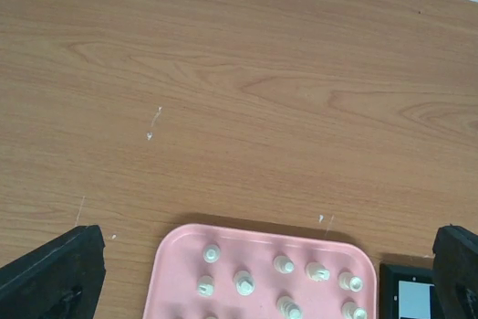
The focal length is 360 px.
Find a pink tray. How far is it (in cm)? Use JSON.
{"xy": [173, 300], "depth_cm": 33.8}
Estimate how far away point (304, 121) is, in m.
0.419
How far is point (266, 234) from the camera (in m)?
0.357
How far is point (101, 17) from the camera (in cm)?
42.6
